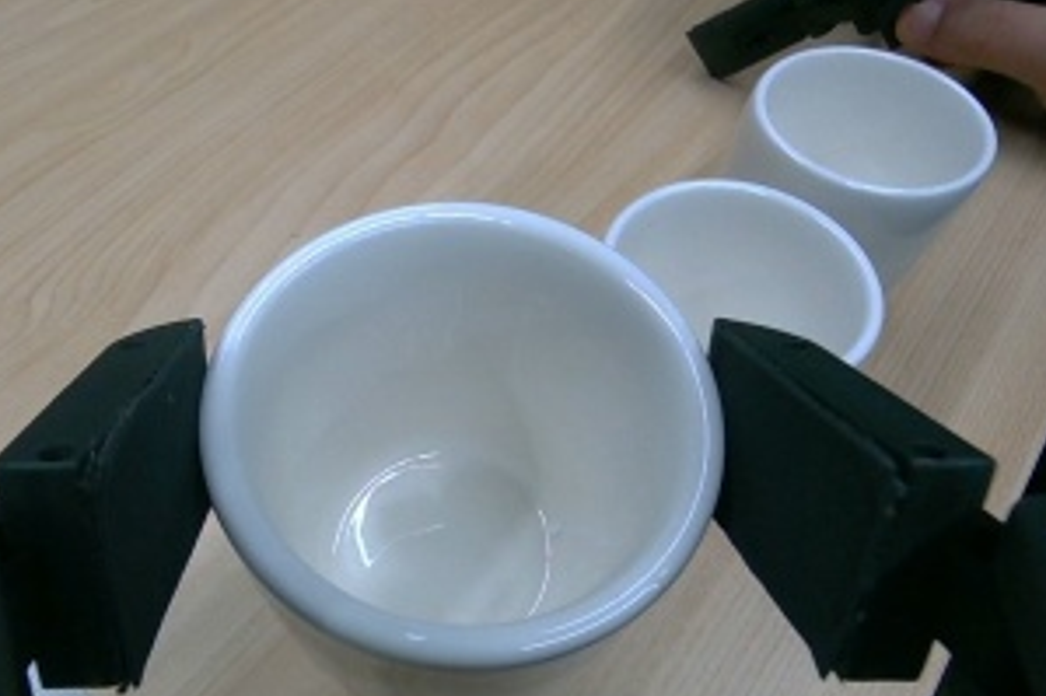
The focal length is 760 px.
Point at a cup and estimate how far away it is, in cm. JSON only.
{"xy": [460, 424], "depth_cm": 14.1}
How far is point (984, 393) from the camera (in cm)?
23.8
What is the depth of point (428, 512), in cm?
14.2
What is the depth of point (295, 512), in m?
0.121
